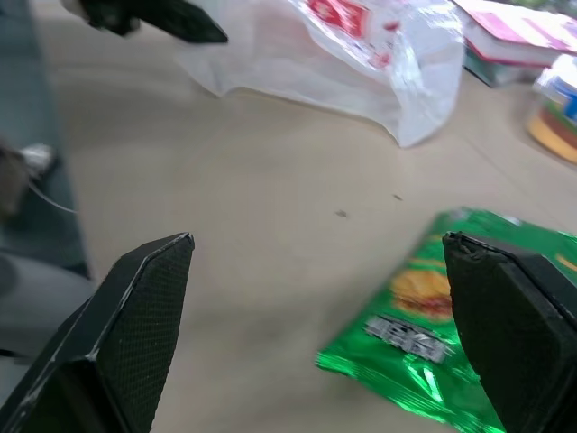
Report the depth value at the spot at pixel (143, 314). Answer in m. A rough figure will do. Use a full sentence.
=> The distance from the camera to the spot at pixel (143, 314) is 0.07 m.
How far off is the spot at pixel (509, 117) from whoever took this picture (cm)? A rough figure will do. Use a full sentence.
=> The distance from the camera to the spot at pixel (509, 117) is 44 cm.
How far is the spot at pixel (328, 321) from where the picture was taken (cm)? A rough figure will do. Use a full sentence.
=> The spot at pixel (328, 321) has a depth from the camera of 21 cm.
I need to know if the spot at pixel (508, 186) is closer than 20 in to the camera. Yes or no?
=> yes
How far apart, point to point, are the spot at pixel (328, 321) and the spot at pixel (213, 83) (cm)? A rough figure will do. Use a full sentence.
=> The Euclidean distance from the spot at pixel (328, 321) to the spot at pixel (213, 83) measures 25 cm.
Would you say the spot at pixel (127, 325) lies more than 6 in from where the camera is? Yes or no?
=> no
